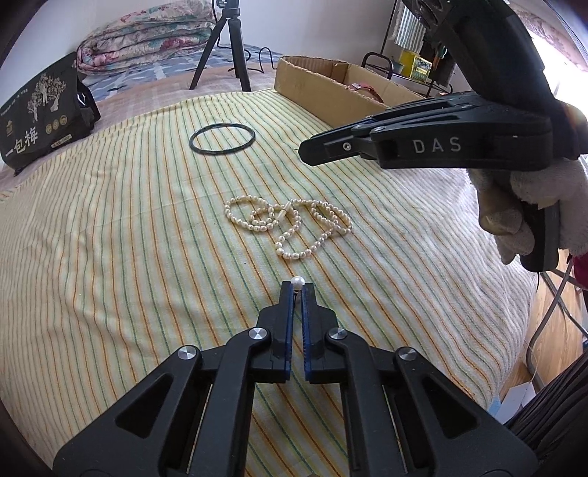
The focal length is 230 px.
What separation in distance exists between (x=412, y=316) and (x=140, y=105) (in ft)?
1.53

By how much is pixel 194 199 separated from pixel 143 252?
0.186 ft

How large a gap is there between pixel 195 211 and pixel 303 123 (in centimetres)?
17.5

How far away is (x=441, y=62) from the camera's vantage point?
152.2 cm

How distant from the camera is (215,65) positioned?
1.776 feet

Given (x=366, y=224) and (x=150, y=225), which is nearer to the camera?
(x=150, y=225)

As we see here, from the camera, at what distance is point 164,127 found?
0.22m

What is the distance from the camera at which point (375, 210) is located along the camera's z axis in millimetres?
179

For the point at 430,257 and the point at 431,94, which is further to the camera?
the point at 431,94

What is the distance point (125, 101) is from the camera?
0.30 m

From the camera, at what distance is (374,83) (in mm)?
332

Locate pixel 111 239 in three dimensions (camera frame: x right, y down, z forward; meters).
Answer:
(-0.134, 0.006, 0.125)

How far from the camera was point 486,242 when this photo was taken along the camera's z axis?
0.594 ft

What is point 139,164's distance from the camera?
17.8 centimetres

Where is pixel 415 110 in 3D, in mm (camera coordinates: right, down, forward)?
(78, -78, 116)

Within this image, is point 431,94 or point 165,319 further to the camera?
point 431,94

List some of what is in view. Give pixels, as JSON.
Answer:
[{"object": "necklace", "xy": [290, 226]}, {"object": "pearl stud", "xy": [297, 281]}]

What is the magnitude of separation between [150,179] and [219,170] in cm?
6.4
